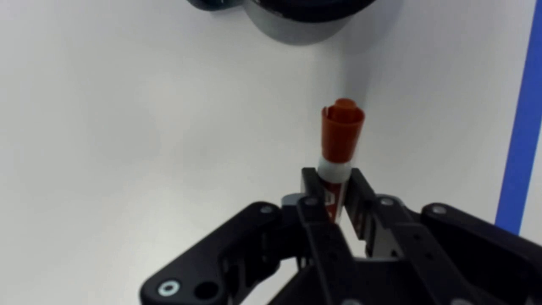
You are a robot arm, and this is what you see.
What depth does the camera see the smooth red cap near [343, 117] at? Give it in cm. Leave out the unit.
14.2
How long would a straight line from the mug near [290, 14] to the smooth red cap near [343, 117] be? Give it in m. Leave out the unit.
0.063
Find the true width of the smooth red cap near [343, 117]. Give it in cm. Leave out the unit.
1.7
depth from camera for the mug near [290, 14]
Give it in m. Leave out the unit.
0.161
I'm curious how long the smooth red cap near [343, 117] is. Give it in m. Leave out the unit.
0.030
